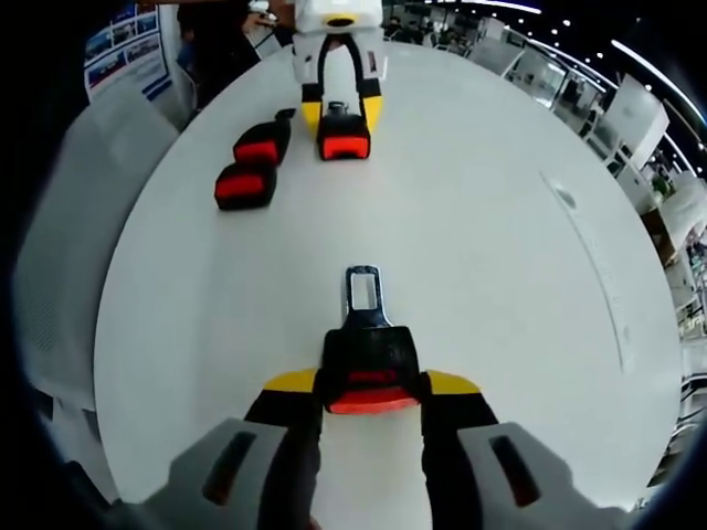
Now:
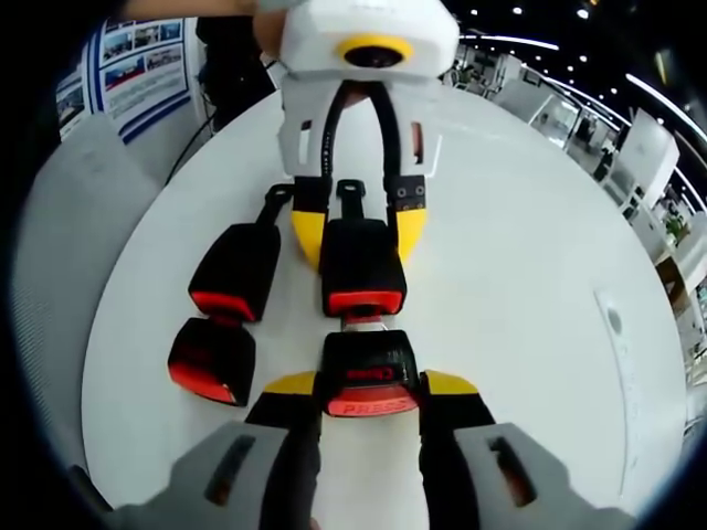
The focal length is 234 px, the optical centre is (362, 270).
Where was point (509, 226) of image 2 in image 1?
[458, 127]
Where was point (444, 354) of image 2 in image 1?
[405, 177]
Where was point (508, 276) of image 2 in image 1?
[454, 148]
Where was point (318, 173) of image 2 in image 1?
[316, 82]
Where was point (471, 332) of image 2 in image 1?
[424, 169]
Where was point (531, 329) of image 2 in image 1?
[476, 176]
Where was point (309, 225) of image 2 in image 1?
[312, 112]
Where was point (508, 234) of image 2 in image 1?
[456, 130]
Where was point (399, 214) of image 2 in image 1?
[366, 103]
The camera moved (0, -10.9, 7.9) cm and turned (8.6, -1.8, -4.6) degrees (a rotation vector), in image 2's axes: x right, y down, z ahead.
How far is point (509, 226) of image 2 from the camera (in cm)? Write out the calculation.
Same point in image 1: (458, 127)
Lens distortion: too large to triangulate
Estimated depth: about 22.6 cm
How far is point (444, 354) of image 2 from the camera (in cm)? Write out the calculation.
Same point in image 1: (405, 177)
Lens distortion: too large to triangulate
Estimated depth: about 14.0 cm
